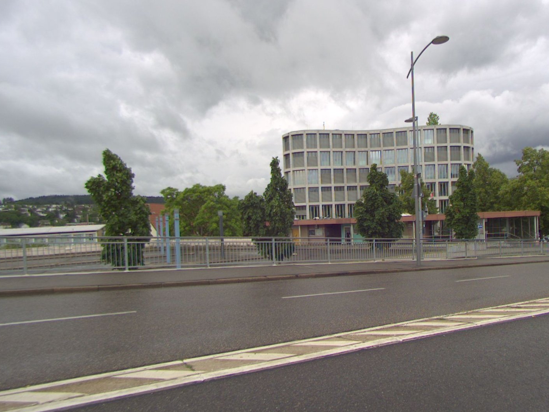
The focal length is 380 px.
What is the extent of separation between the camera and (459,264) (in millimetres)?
15366

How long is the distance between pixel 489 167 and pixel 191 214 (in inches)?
1784

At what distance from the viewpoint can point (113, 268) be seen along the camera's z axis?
473 inches

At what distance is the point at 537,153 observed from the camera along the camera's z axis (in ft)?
139

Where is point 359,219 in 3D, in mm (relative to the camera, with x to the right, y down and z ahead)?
(4023, 621, 17648)

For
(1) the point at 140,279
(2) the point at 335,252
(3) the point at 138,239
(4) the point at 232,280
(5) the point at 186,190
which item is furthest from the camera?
(5) the point at 186,190

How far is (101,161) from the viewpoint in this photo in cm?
1313

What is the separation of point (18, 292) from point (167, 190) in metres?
48.5

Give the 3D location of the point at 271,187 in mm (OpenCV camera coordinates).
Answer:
(-108, -710, 15429)

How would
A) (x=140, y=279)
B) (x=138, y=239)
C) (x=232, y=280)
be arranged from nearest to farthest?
(x=140, y=279) < (x=232, y=280) < (x=138, y=239)

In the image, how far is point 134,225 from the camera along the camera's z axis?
43.0 feet

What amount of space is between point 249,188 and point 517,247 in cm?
1778

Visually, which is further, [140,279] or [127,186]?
[127,186]

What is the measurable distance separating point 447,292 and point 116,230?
404 inches

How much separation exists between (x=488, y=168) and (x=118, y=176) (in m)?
52.2

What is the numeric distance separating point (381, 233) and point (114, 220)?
11516 mm

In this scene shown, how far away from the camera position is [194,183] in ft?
181

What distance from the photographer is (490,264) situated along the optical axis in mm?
15336

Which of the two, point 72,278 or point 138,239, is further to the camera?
point 138,239

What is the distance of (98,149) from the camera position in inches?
509

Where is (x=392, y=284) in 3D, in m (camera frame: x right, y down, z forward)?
(3.13, 1.98, 9.78)

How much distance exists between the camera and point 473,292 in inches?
327

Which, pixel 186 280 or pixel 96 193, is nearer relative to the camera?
pixel 186 280
